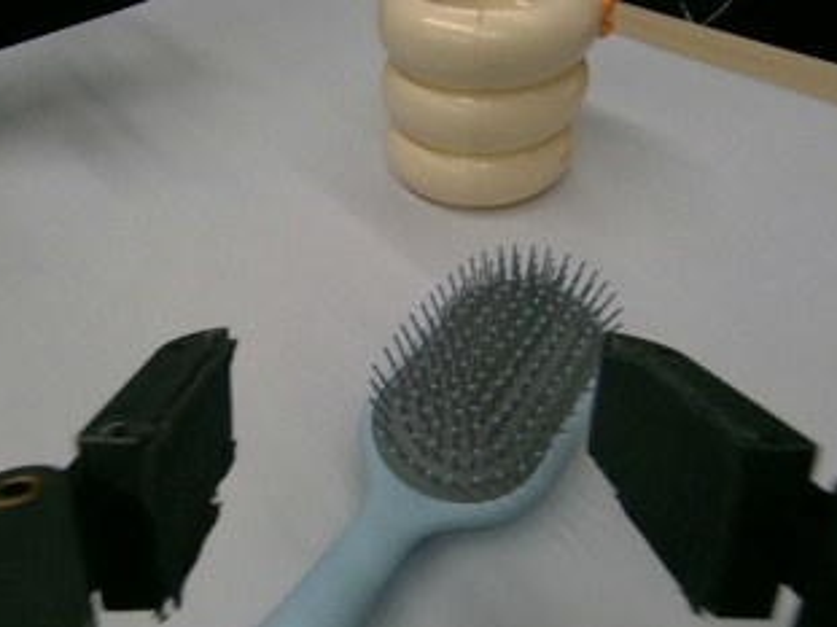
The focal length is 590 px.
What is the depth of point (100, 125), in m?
0.410
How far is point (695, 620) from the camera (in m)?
0.175
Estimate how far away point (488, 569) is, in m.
0.191
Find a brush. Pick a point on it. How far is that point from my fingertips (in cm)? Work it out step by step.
Where the fingertips would meet: at (400, 356), depth ≈ 11.2 cm
Brush: at (475, 415), depth ≈ 20.1 cm
Forward = object depth − fingertip depth = 20.1 − 11.2 = 8.9 cm
Right of the fingertips ≈ 3.3 cm
Down from the fingertips ≈ 2.5 cm
Distance = √(forward² + right² + down²) = √(8.9² + 3.3² + 2.5²) = 9.8 cm
